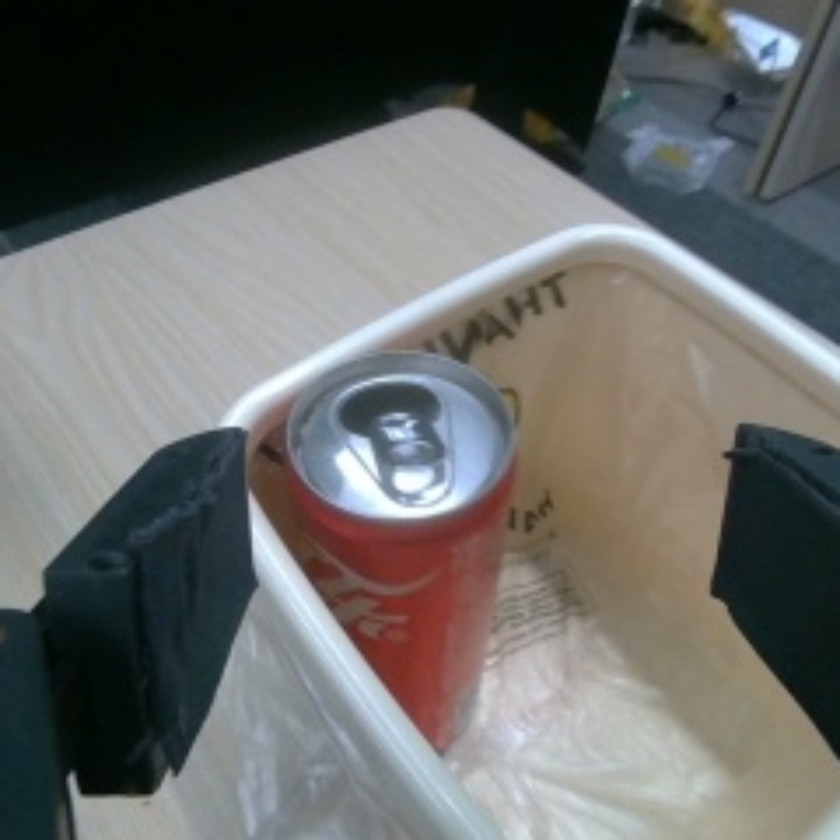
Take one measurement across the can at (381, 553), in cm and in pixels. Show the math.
Actual size ≈ 4.8 cm
Edges: (306, 553), (502, 553)
Size in pixels = 502 − 306 = 196 px
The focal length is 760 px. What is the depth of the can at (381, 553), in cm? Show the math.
Distance from the camera = focal length × actual size ÷ size in pixels = 760 × 4.8 ÷ 196 = 18.6 cm
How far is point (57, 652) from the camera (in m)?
0.067
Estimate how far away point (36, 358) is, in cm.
40.3
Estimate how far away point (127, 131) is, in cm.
95.7
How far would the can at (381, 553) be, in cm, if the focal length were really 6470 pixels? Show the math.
Distance from the camera = focal length × actual size ÷ size in pixels = 6470 × 4.8 ÷ 196 = 158.4 cm
